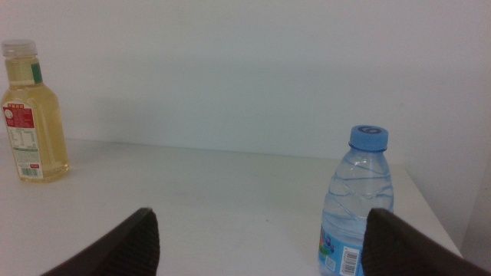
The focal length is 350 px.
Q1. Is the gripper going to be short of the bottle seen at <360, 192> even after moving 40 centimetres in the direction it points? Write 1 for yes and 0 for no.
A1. 0

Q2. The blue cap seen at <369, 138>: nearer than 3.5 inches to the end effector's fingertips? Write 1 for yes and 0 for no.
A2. 0

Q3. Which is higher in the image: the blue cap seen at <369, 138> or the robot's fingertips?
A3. The blue cap seen at <369, 138>.

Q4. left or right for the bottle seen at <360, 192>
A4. Right.

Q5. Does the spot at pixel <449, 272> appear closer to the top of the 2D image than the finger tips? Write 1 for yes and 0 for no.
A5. 0.

